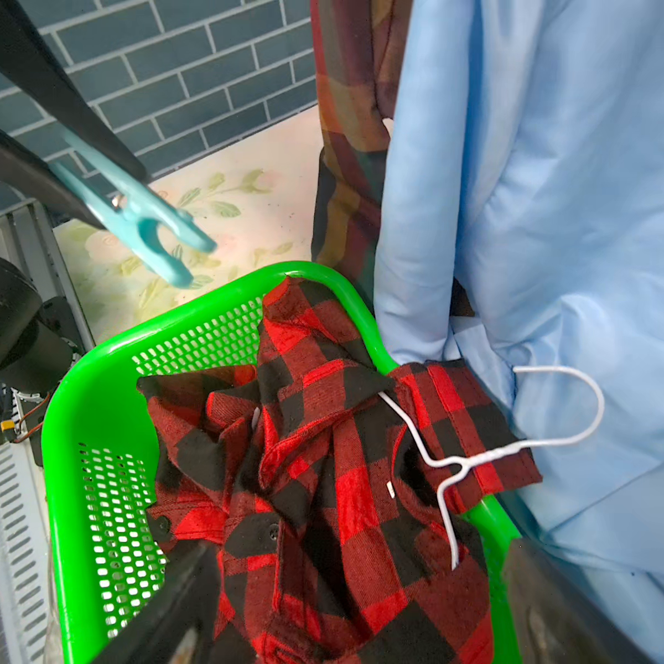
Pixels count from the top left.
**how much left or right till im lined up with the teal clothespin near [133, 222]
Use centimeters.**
Left by 7.0 cm.

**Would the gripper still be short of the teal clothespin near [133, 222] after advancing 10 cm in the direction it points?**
No.

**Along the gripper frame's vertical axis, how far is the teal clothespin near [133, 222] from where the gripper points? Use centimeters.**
Up by 6.7 cm.

